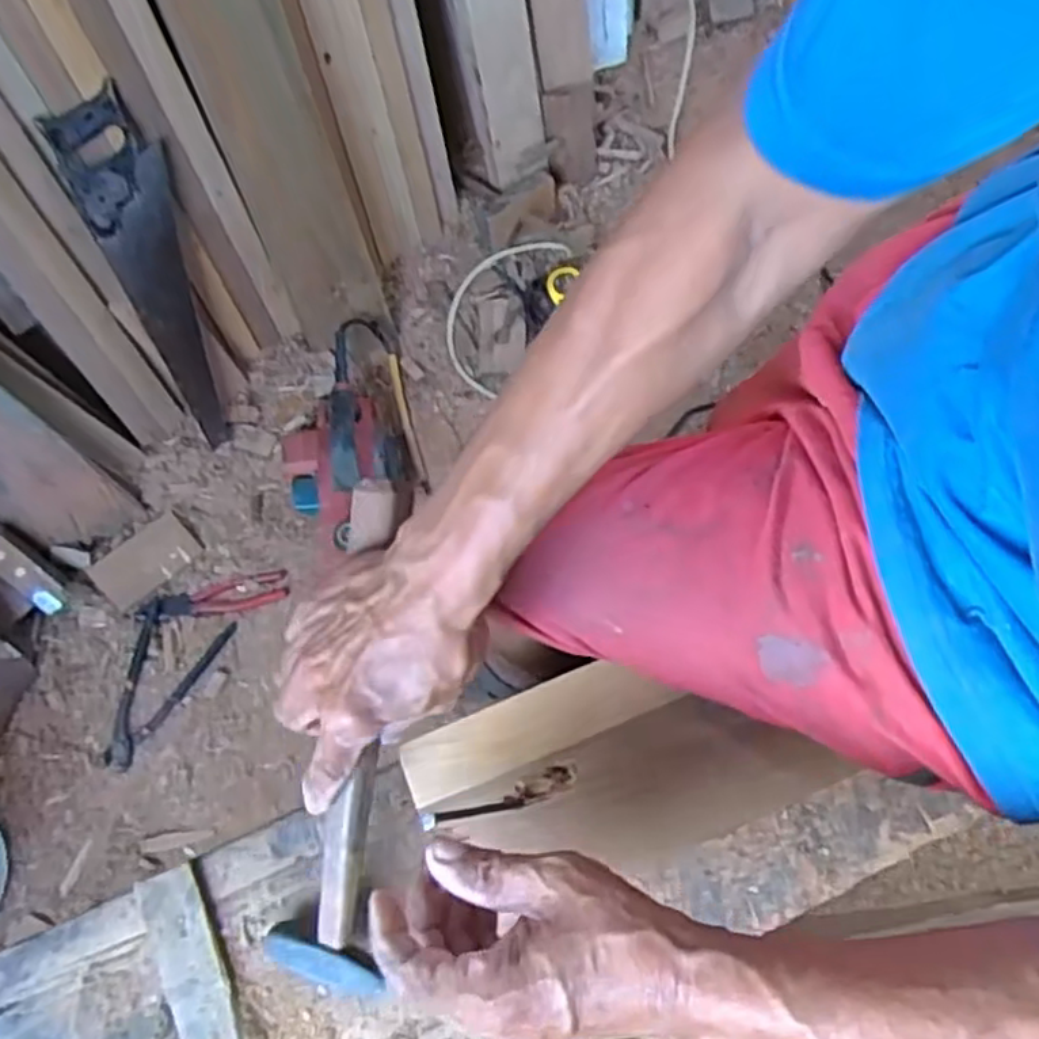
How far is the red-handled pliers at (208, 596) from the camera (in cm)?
118.3
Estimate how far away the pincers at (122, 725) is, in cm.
112.9
